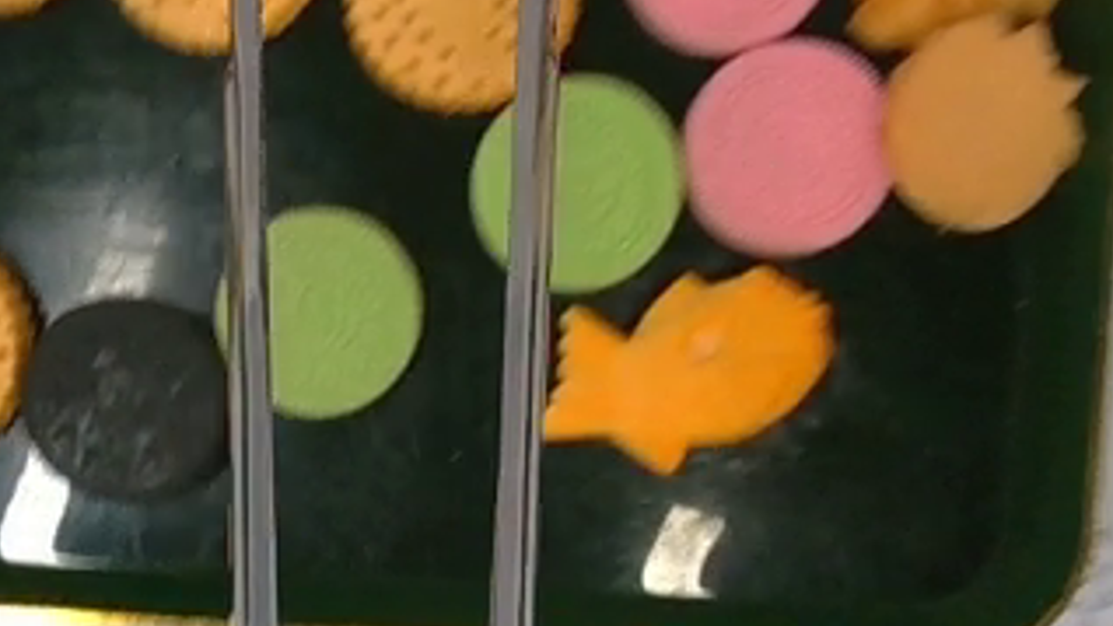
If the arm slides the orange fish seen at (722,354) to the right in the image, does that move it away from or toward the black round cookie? Away from
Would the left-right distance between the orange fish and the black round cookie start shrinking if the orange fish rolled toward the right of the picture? No
